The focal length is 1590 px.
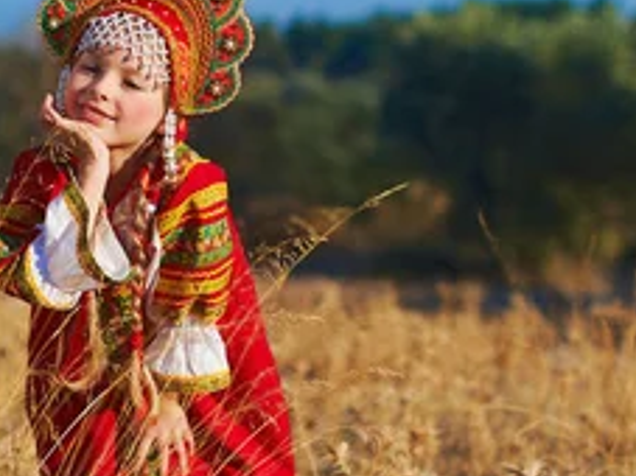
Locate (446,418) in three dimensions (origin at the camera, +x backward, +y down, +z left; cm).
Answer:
(-616, 69, -48)

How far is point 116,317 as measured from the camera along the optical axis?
3387 mm

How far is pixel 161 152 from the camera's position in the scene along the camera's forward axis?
3399mm

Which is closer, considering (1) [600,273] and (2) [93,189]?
(2) [93,189]

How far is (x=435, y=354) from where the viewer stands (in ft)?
20.5

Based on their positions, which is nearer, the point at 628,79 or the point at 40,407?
the point at 40,407

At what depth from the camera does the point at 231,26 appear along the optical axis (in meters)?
3.45

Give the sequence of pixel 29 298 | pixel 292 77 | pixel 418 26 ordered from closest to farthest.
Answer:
pixel 29 298
pixel 418 26
pixel 292 77

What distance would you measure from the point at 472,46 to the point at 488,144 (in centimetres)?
142

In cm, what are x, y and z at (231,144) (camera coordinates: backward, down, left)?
(-2369, -140, 129)

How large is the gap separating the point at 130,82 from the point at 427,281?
553 inches

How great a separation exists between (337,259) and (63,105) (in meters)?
16.4

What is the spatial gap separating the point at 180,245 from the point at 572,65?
16575 millimetres

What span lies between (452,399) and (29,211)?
299 centimetres

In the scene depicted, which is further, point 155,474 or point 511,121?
point 511,121

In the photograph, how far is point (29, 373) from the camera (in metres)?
3.34

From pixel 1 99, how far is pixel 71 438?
57.2 ft

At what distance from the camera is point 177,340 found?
3.29 metres

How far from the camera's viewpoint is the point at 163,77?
10.9 feet

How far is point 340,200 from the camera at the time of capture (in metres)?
22.3

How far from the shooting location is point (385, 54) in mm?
22095

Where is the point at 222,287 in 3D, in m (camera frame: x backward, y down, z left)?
(-3.31, 0.10, 0.20)

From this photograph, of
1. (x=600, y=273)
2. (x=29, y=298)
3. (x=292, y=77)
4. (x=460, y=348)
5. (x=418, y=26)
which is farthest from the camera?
(x=292, y=77)
